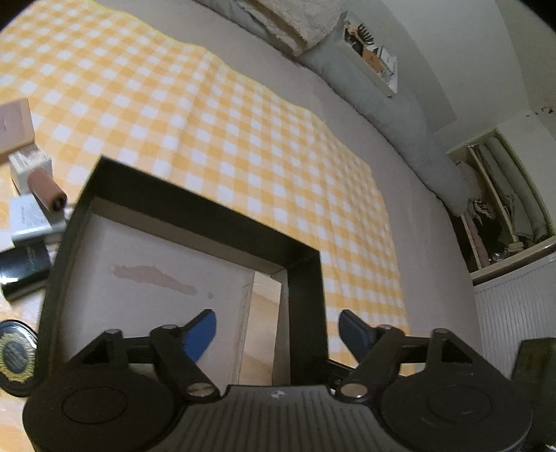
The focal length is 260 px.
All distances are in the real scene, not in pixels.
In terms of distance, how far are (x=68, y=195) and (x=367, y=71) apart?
949 millimetres

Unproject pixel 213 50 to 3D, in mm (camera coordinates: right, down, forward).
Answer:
(-124, -396, 379)

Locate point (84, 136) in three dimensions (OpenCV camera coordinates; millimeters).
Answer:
(-186, -113, 180)

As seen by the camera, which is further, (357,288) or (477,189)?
(477,189)

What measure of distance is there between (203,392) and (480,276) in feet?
4.992

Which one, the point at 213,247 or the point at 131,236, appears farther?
the point at 213,247

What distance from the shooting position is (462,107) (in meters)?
1.028

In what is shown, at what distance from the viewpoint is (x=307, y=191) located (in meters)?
0.385

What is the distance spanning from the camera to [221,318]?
216 millimetres

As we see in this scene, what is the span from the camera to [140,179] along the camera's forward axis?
0.148 m

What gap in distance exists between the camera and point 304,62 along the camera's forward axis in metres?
0.650

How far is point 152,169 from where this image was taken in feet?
0.738

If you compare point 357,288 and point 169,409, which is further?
point 357,288

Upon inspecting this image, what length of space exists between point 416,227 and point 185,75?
0.762m

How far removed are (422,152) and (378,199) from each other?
659 mm

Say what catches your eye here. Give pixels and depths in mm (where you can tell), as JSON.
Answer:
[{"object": "yellow checked cloth", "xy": [209, 114], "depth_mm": 309}, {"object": "dark flat box", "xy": [22, 267]}, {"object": "cluttered shelf", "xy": [504, 204]}, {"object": "brown cylinder", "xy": [47, 189]}, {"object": "round black tin", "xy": [16, 350]}, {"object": "open black box", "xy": [305, 278], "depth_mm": 240}]

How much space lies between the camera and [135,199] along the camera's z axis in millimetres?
163

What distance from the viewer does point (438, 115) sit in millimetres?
1115
